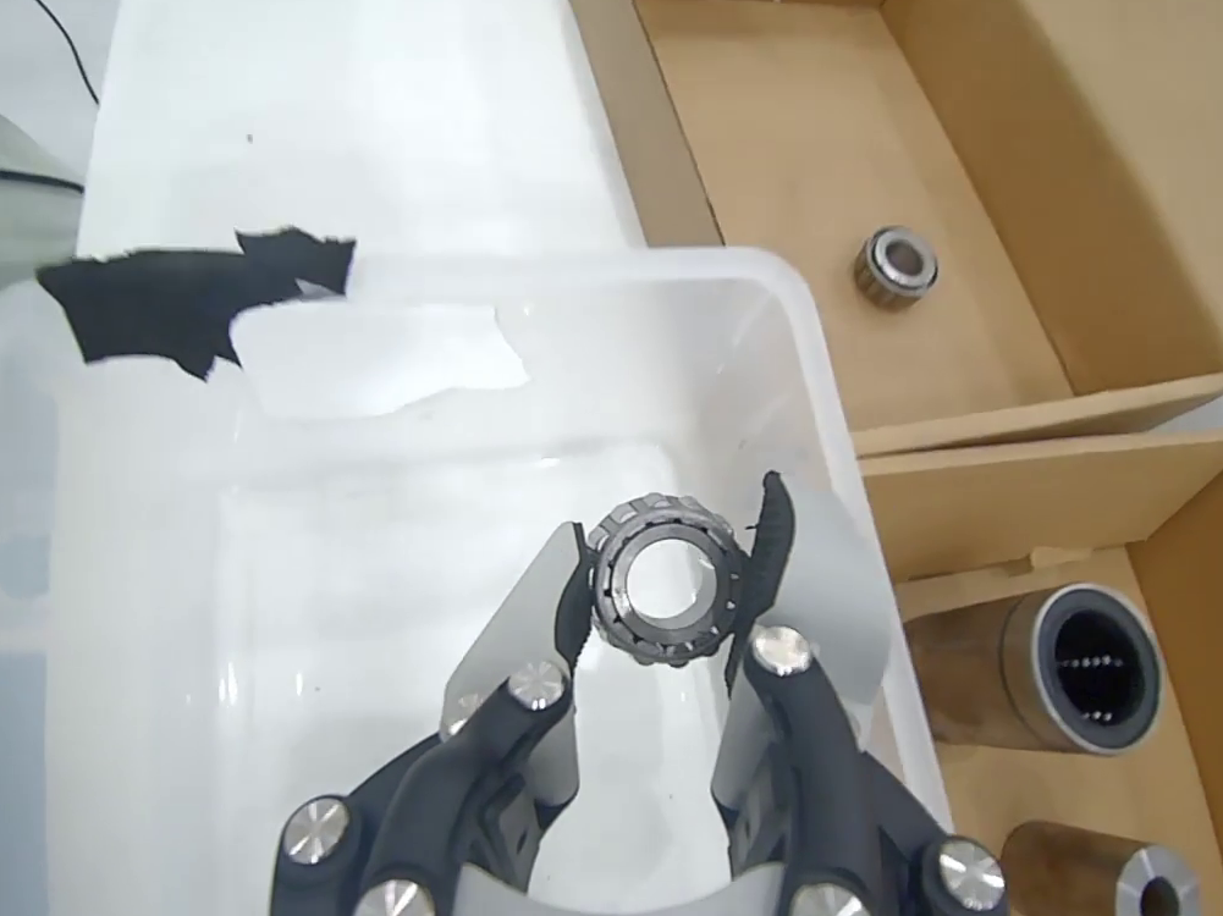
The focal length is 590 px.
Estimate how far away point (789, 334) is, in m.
0.150
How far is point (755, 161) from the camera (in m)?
0.286
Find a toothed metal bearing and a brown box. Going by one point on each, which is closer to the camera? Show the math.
Toothed metal bearing: pixel (650, 520), depth ≈ 12.1 cm
Brown box: pixel (1166, 158), depth ≈ 24.4 cm
Comparison: 12.1 < 24.4
Answer: toothed metal bearing
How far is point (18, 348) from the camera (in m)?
0.119
